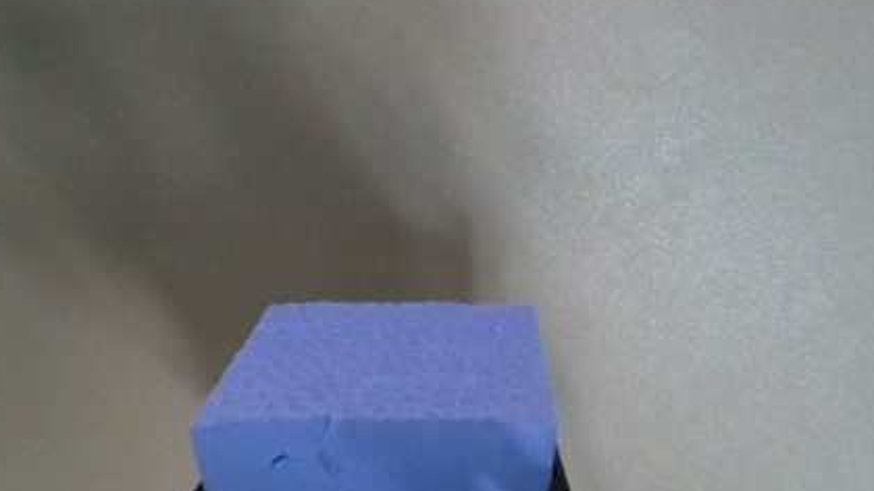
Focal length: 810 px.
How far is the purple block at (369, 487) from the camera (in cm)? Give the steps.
Physical size ≈ 5.4 cm
Endpoints: (204, 487), (546, 487)
Size in pixels = 546 - 204 = 342 px
Distance = focal length · physical size / size in pixels = 810 · 5.4 / 342 = 12.8 cm
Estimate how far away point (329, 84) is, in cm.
20.7
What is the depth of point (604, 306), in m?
0.214
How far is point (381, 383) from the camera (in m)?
0.131
